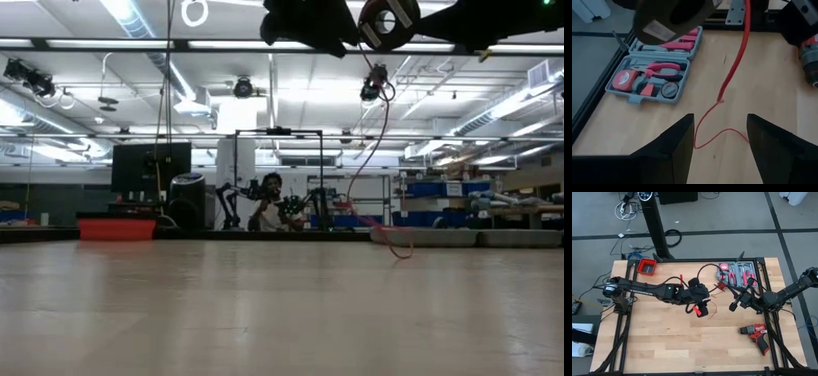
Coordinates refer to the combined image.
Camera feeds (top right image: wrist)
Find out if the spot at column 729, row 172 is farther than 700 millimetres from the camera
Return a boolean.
False
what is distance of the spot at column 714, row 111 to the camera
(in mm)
362 millimetres
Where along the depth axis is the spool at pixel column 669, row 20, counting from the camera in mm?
97 millimetres
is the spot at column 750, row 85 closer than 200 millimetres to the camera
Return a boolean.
False
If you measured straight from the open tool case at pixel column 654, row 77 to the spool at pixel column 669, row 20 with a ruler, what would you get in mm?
340 millimetres
